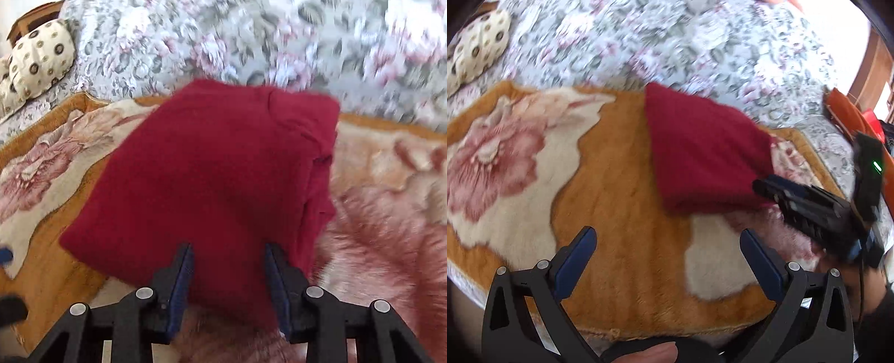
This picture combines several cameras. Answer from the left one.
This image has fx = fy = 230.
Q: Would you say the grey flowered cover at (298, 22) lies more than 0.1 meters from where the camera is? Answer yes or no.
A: Yes
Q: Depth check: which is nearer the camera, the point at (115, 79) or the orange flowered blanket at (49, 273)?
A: The orange flowered blanket at (49, 273)
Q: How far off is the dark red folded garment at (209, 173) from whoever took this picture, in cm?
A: 14.4 centimeters
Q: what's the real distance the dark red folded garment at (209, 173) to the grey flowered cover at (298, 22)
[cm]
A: 32.9 centimeters
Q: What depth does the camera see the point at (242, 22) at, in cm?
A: 33.5 centimeters
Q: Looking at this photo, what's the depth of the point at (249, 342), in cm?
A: 10.9 centimeters
